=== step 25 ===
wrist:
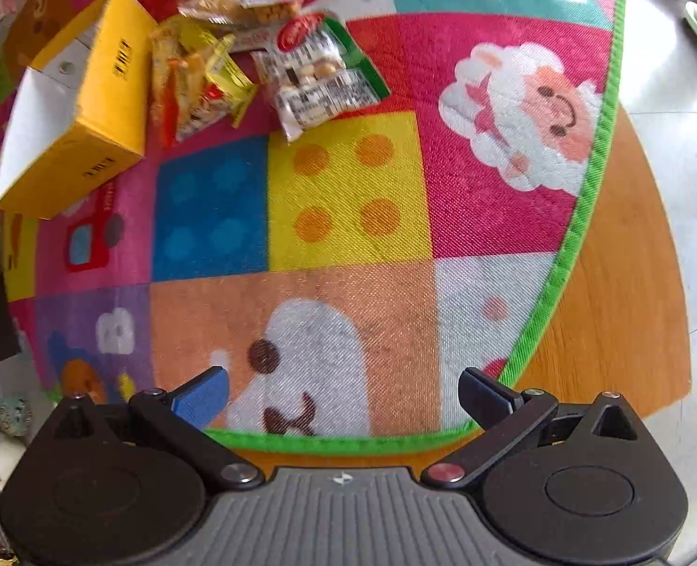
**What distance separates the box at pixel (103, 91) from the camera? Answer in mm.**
188

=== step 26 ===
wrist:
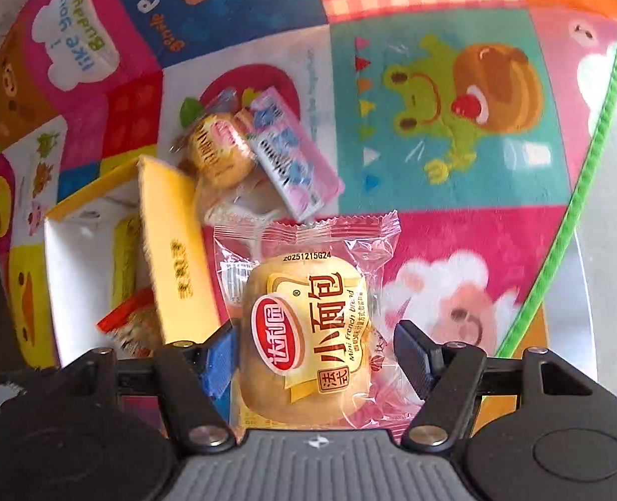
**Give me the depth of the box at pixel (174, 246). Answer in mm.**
297

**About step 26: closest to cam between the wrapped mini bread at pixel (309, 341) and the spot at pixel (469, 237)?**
wrapped mini bread at pixel (309, 341)

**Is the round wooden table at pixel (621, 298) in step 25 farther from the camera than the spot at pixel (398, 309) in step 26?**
No

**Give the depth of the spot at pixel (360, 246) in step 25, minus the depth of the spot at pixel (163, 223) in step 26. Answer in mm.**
-85

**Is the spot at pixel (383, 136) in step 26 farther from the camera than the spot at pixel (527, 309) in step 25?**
Yes

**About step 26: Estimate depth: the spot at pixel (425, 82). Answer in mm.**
284

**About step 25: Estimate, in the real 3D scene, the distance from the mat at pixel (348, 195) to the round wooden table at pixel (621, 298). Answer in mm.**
186

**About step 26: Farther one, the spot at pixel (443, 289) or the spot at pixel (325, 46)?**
spot at pixel (325, 46)

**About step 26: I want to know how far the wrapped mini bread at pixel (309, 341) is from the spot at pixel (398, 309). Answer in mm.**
177

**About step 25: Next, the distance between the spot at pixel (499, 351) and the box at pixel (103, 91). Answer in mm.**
326

